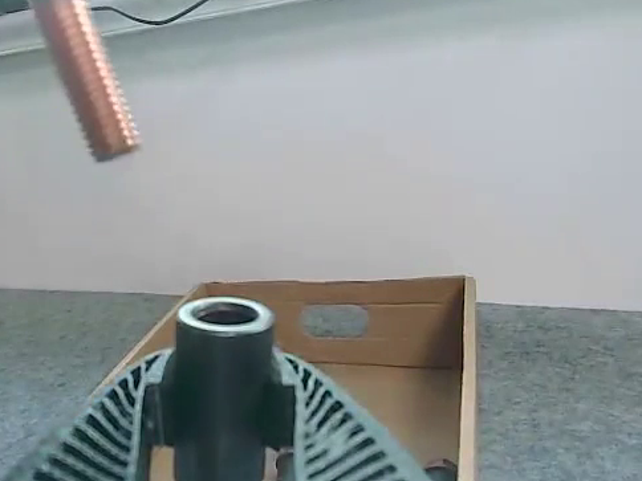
The sleeve at (219,396) lies at roughly 4.4 inches from the camera.
The spot at (214,391) has a depth from the camera of 4.4 inches.
In camera coordinates, the spot at (324,351) has a depth of 16.1 inches.
